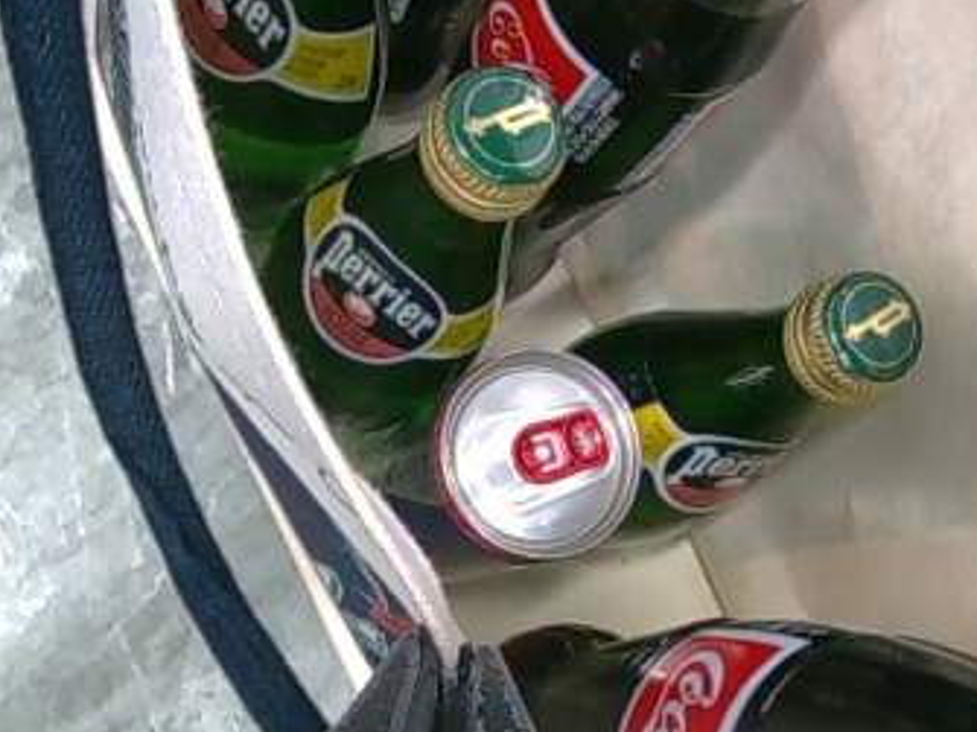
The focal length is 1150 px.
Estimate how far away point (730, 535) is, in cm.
40.1
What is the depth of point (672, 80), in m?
0.250
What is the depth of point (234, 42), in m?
0.284
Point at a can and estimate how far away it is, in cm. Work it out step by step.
Location: (535, 450)
Edges: (430, 456), (640, 456)
Span in the image = 640 − 430 = 210 px
Physical span ≈ 5.3 cm
Depth = focal length × physical span / span in the image = 1150 × 5.3 / 210 = 29.0 cm
